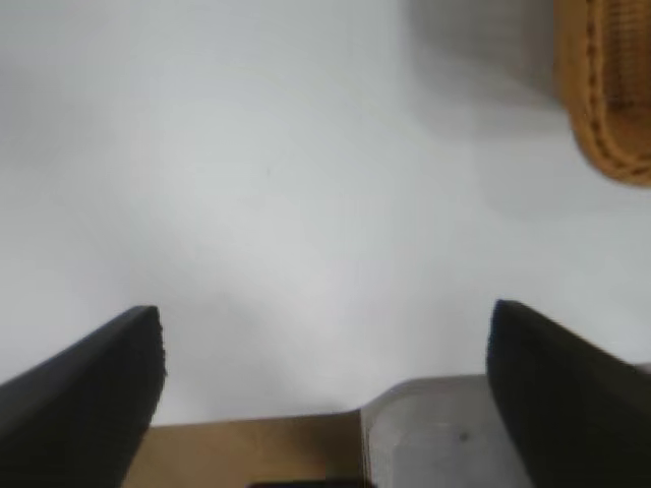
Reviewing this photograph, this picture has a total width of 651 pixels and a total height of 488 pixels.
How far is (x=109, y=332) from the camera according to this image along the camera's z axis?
0.337 ft

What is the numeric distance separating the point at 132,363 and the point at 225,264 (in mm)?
140

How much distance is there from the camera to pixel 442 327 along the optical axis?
0.828 ft

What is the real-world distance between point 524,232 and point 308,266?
100 mm

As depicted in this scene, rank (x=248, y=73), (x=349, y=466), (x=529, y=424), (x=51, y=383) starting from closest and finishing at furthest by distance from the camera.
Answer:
(x=51, y=383), (x=529, y=424), (x=248, y=73), (x=349, y=466)

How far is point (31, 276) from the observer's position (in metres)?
0.246

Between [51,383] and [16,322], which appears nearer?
[51,383]

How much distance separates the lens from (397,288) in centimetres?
24.8

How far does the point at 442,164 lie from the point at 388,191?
2.7cm

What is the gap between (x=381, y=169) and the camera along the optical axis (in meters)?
0.234

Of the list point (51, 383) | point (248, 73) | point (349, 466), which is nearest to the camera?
point (51, 383)

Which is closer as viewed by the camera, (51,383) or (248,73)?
(51,383)

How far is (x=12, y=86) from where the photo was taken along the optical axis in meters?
0.227

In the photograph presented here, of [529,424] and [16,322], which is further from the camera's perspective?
[16,322]

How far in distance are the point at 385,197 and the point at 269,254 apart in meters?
0.060

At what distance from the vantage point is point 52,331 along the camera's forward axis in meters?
0.252

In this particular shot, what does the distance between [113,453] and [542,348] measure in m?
0.082

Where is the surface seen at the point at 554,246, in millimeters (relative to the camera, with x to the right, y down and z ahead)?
(102, 7, 242)

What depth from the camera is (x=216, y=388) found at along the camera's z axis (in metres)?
0.259

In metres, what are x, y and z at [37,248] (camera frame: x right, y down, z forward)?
(-0.135, 0.008, 0.243)

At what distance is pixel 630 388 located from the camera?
8.0cm

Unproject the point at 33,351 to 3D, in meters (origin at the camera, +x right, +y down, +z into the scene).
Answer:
(-0.143, 0.058, 0.253)

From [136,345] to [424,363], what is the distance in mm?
177
